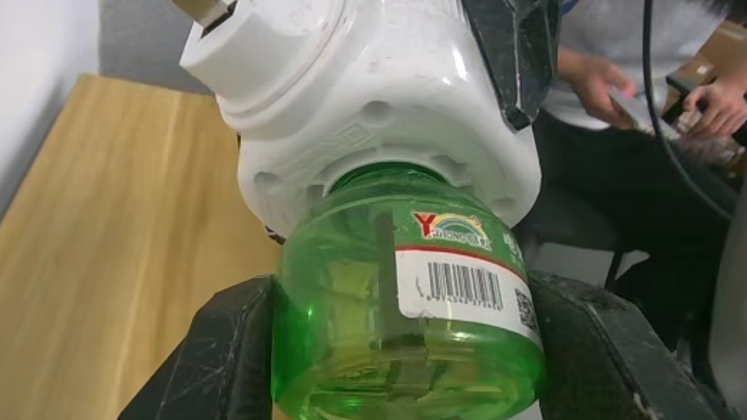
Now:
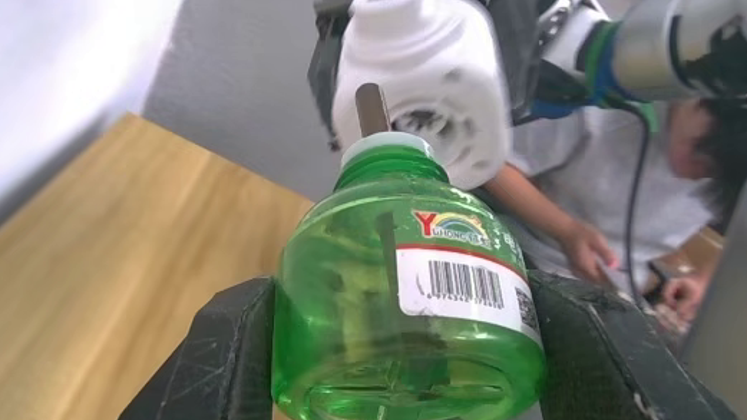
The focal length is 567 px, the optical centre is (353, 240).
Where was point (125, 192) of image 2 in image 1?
[106, 163]
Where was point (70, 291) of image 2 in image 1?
[84, 286]
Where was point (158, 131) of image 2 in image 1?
[120, 85]
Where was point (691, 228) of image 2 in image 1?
[709, 30]
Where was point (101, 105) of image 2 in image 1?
[52, 72]
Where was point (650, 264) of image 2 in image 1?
[667, 79]
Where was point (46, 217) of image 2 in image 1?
[34, 214]
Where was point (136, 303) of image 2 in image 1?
[153, 277]
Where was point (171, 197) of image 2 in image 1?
[155, 153]
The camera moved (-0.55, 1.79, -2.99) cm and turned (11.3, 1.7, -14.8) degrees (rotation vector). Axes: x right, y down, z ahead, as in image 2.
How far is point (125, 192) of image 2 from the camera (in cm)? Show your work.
Same point in image 1: (106, 163)
Lens distortion: small
Without the rotation = (106, 163) rotated by (-11.3, -1.7, 14.8) degrees = (104, 211)
Shift in x = 104 - 125 = -21 px
Pixels from centre = 104 - 353 = -249 px
Depth = (focal length * move right - pixels from centre * move ahead) / shift = (567 * (-0.55) - (-249) * (-2.99)) / (-21) = (-311.85 - 744.51) / (-21) = -1056.36 / (-21) = 50.3 cm
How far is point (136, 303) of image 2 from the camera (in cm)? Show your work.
Same point in image 1: (153, 277)
Lens distortion: small
Without the rotation = (153, 277) rotated by (-11.3, -1.7, 14.8) degrees = (111, 335)
Shift in y = 335 - 303 = 32 px
Pixels from centre = 335 - 240 = 95 px
Depth = (focal length * move down - pixels from centre * move ahead) / shift = (567 * 1.79 - 95 * (-2.99)) / 32 = (1014.93 - (-284.05)) / 32 = 1298.98 / 32 = 40.6 cm
